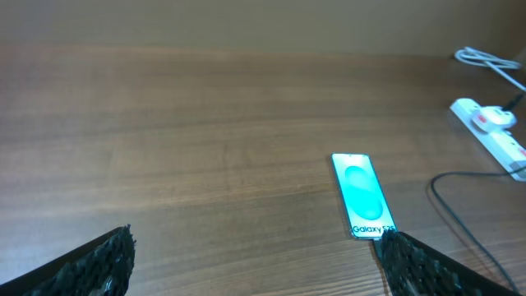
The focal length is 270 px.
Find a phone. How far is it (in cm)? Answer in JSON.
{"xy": [370, 217], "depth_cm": 38.3}
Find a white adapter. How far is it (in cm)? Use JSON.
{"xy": [506, 150], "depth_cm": 50.8}
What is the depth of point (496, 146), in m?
0.522
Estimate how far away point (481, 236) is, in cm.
40.2
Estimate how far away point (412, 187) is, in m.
0.442
